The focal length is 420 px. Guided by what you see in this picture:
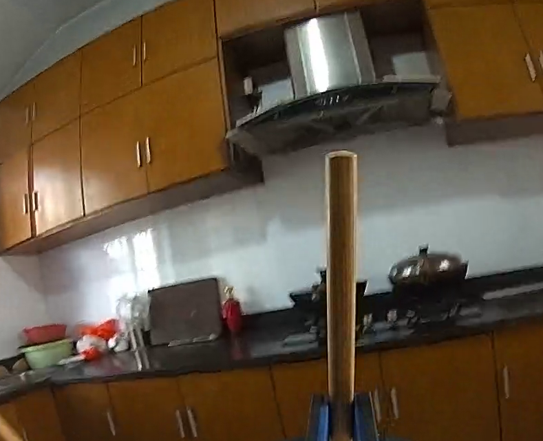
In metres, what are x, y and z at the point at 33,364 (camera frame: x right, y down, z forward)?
(-1.388, 0.728, 2.046)

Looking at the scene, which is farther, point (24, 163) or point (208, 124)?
point (24, 163)

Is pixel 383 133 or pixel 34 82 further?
pixel 34 82

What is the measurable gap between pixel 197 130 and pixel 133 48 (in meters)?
0.652

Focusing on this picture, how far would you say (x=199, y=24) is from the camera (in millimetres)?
1842

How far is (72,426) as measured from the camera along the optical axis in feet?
5.467

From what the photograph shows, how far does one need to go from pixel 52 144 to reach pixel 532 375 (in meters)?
2.422

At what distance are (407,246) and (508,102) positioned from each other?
78.1 cm

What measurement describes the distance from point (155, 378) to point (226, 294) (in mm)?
621

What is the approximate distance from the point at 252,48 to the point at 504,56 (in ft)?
3.671

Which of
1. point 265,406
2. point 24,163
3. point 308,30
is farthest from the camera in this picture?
point 24,163

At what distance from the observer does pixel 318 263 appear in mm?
1940

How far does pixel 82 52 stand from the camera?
2.072 metres

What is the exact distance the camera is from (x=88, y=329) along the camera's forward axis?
2229 mm

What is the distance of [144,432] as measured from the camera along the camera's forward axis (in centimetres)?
152.6

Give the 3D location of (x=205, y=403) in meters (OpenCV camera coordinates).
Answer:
(-0.260, 0.656, 1.447)

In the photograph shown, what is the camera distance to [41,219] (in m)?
2.057

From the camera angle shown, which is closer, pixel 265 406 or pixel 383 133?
pixel 265 406

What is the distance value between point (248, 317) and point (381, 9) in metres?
1.550

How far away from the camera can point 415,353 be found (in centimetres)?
124.1

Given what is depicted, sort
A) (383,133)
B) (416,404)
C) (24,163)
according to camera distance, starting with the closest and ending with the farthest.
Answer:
(416,404) → (383,133) → (24,163)

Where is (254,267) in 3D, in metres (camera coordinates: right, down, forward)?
(-0.083, 0.225, 2.037)

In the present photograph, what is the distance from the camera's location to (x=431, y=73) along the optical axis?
6.079ft
